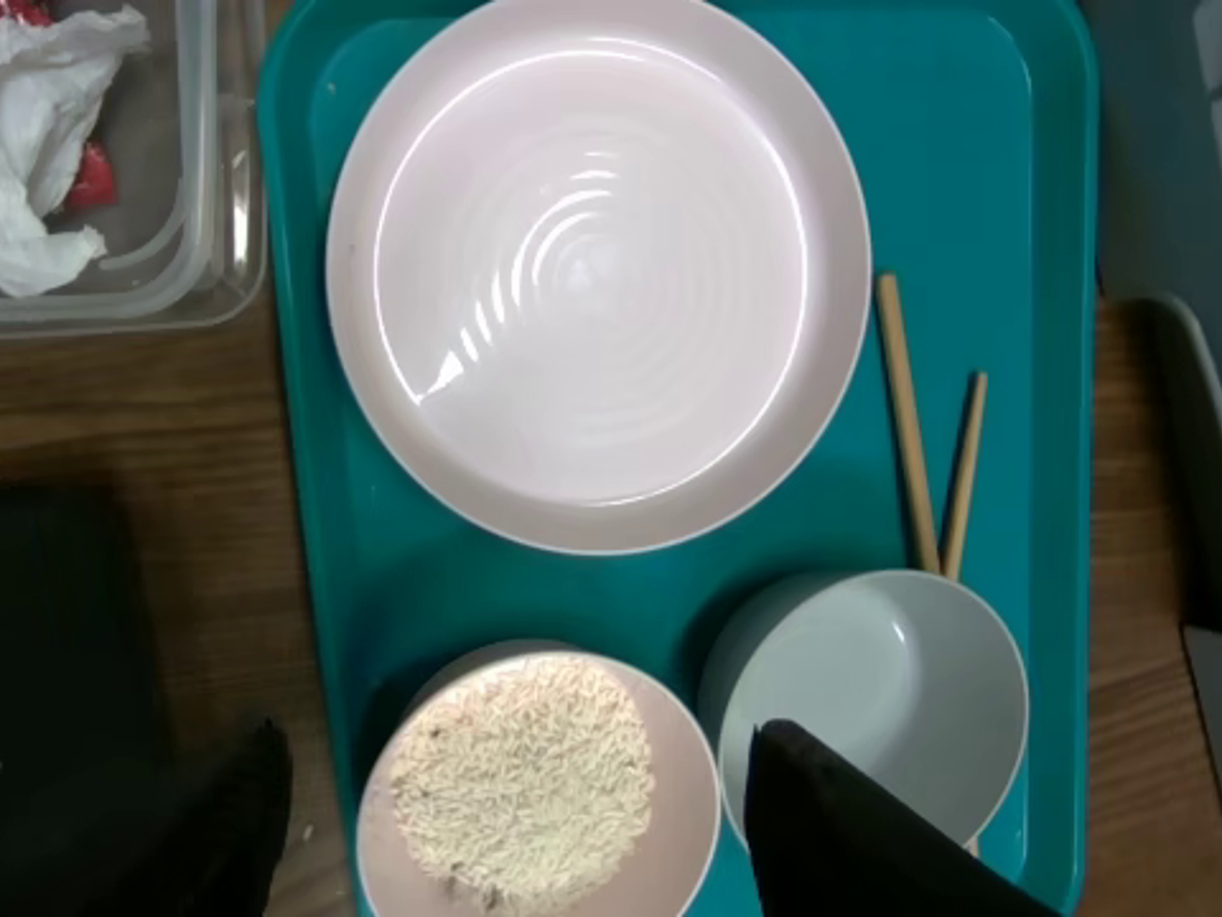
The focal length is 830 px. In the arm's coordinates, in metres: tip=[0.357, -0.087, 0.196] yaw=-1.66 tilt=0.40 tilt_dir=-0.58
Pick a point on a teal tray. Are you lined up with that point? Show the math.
Teal tray: pixel (953, 80)
Where the gripper would land: (408, 495)
Error right in the image: about 0.205 m
Error up in the image: about 0.156 m
Image right, in the arm's axes = (cos(yaw), sin(yaw)) = (cos(-1.66), sin(-1.66)) = (-0.089, -0.996)
Image up, in the arm's axes = (-sin(yaw), cos(yaw)) = (0.996, -0.089)
Move = error right * image right + error up * image up = 0.205 * (-0.089, -0.996) + 0.156 * (0.996, -0.089) = (0.137, -0.218) m
New position = tip + move = (0.357, -0.087) + (0.137, -0.218) = (0.494, -0.305) m
Length of the move = sqrt(0.137^2 + (-0.218)^2) = 0.257 m
Lined up (within 0.02 m)? 0.257 >= 0.02, so no
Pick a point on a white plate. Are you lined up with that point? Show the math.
White plate: pixel (602, 238)
Where the gripper would land: (408, 495)
Error right in the image: about 0.065 m
Error up in the image: about 0.090 m
Image right, in the arm's axes = (cos(yaw), sin(yaw)) = (cos(-1.66), sin(-1.66)) = (-0.089, -0.996)
Image up, in the arm's axes = (-sin(yaw), cos(yaw)) = (0.996, -0.089)
Move = error right * image right + error up * image up = 0.065 * (-0.089, -0.996) + 0.090 * (0.996, -0.089) = (0.084, -0.073) m
New position = tip + move = (0.357, -0.087) + (0.084, -0.073) = (0.441, -0.160) m
Length of the move = sqrt(0.084^2 + (-0.073)^2) = 0.111 m
Lined up (within 0.02 m)? 0.111 >= 0.02, so no
